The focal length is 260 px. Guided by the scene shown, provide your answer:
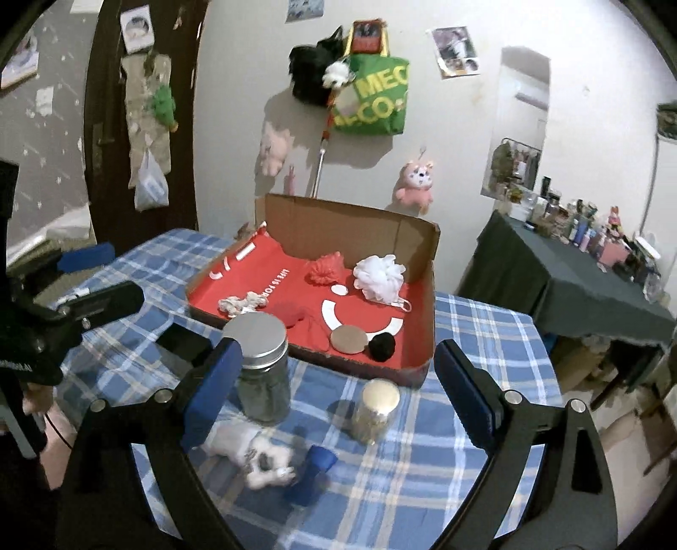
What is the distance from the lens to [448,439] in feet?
0.789

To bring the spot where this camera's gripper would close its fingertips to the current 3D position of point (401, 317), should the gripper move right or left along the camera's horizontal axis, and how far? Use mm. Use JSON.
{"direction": "right", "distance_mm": 111}

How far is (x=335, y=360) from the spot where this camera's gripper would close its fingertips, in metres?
0.190

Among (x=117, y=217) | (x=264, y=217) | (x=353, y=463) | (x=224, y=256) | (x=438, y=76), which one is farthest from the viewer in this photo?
(x=117, y=217)

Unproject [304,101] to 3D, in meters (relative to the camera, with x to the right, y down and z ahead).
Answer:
(-0.148, -0.796, 1.044)

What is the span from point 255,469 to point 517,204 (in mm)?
1374

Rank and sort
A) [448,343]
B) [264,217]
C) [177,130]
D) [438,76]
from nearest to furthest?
1. [448,343]
2. [264,217]
3. [438,76]
4. [177,130]

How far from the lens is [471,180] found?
1.117 meters

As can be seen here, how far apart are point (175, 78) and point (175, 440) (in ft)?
5.911

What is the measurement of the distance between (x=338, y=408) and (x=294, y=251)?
36.6cm

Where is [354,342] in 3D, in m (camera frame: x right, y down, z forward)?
(0.027, 0.105, 0.365)

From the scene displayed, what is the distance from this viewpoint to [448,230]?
4.189 ft

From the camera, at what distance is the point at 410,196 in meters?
1.165

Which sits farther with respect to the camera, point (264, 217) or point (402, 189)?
point (402, 189)

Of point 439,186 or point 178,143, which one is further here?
point 178,143

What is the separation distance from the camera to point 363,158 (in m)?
1.226

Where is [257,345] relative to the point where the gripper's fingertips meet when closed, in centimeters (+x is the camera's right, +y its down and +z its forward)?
(-6.5, 2.4, 6.8)

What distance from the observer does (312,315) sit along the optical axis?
41.6 centimetres

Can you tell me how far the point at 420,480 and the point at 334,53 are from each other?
1.375m

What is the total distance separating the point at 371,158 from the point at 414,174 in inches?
9.49

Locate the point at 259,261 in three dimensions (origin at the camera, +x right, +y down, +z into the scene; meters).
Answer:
(-0.153, -0.017, 0.505)

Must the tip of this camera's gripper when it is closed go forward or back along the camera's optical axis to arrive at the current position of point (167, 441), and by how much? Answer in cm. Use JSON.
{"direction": "back", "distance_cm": 8.2}

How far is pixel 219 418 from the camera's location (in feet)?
0.802

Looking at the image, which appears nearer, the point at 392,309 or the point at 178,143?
the point at 392,309

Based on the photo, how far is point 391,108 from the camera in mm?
904

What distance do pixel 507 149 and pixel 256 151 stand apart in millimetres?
1362

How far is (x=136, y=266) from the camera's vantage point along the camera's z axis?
47.9cm
